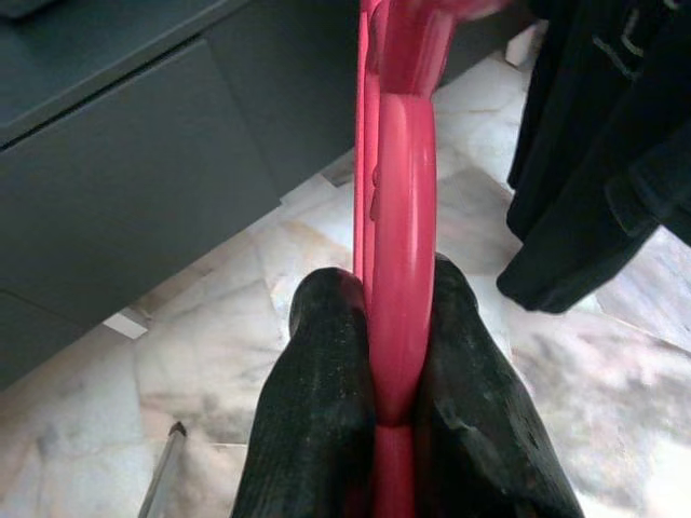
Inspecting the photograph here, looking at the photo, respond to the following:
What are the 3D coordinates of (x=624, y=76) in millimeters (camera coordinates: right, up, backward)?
(275, 180, -445)

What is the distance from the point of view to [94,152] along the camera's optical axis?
500 millimetres

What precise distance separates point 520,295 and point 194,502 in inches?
26.85

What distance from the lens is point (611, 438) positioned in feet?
2.456

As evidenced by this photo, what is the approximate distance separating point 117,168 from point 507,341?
71.3 cm

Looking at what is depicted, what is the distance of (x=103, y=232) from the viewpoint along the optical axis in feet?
1.929

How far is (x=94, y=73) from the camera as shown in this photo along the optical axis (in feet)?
1.498

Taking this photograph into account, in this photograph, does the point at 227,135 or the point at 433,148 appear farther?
the point at 227,135

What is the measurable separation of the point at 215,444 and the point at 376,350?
876 millimetres

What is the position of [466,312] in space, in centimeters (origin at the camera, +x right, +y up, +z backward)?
(1.8, -0.9, -7.0)

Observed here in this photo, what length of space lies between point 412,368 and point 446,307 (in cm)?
1.2

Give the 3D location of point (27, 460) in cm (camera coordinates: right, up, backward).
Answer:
(-63.0, -40.1, -86.1)

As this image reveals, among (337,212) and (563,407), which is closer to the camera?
(563,407)

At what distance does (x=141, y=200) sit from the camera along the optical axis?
0.589 meters

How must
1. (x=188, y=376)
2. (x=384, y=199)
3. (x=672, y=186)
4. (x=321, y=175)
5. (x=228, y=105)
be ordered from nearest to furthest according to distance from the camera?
(x=384, y=199)
(x=672, y=186)
(x=228, y=105)
(x=188, y=376)
(x=321, y=175)

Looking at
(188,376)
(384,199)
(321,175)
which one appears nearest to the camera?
(384,199)

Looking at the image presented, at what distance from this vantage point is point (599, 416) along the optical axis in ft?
2.517

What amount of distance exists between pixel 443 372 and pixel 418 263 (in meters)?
0.015

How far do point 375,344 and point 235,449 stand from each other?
85.8 centimetres

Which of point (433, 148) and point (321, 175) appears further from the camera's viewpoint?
point (321, 175)

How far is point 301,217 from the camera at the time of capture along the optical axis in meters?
1.034

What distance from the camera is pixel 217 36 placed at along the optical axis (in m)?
0.495

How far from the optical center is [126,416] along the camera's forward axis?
2.861 feet
